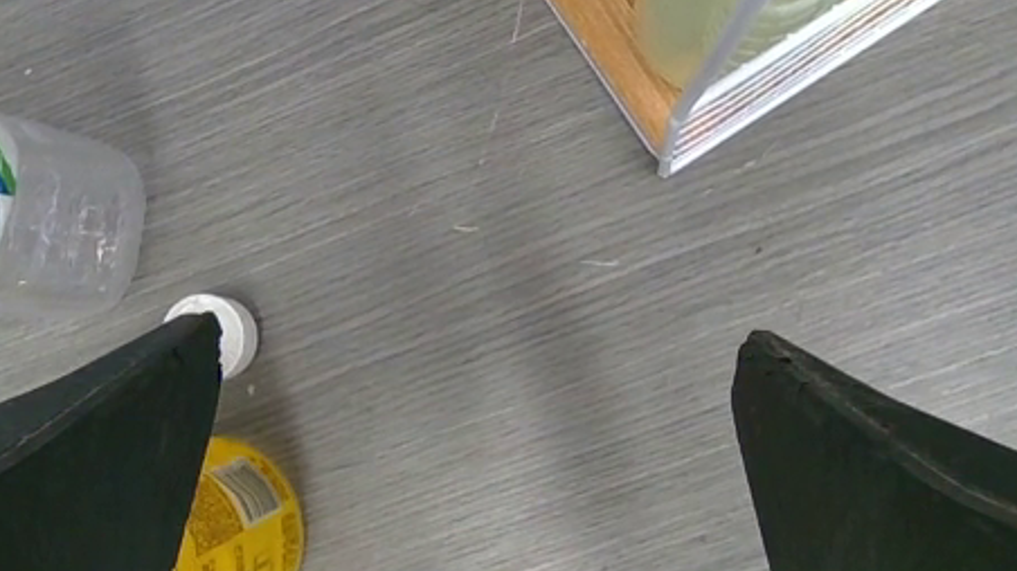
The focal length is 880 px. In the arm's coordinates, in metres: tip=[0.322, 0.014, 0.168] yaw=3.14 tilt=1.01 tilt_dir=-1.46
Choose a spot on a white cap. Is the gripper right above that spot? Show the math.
White cap: pixel (241, 331)
Where the gripper would land: (560, 350)
Gap right in the picture ≈ -0.108 m
Gap up in the picture ≈ 0.006 m
Picture right, in the arm's axes = (cos(yaw), sin(yaw)) = (cos(3.14), sin(3.14)) = (-1.000, 0.002)
Picture up, in the arm's axes = (-sin(yaw), cos(yaw)) = (-0.002, -1.000)
Move = gap right × picture right + gap up × picture up = -0.108 × (-1.000, 0.002) + 0.006 × (-0.002, -1.000) = (0.108, -0.006) m
Target = tip + move = (0.322, 0.014) + (0.108, -0.006) = (0.430, 0.008) m
Distance to move = √(0.108² + (-0.006)²) = 0.108 m
Lined up (within 0.02 m)? 0.108 ≥ 0.02, so no
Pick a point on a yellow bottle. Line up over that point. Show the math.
Yellow bottle: pixel (241, 549)
Where the gripper would land: (560, 350)
Gap right in the picture ≈ -0.089 m
Gap up in the picture ≈ -0.058 m
Picture right, in the arm's axes = (cos(yaw), sin(yaw)) = (cos(3.14), sin(3.14)) = (-1.000, 0.002)
Picture up, in the arm's axes = (-sin(yaw), cos(yaw)) = (-0.002, -1.000)
Move = gap right × picture right + gap up × picture up = -0.089 × (-1.000, 0.002) + (-0.058) × (-0.002, -1.000) = (0.089, 0.058) m
Target = tip + move = (0.322, 0.014) + (0.089, 0.058) = (0.411, 0.072) m
Distance to move = √(0.089² + 0.058²) = 0.106 m
Already lined up (within 0.02 m)? 0.106 ≥ 0.02, so no
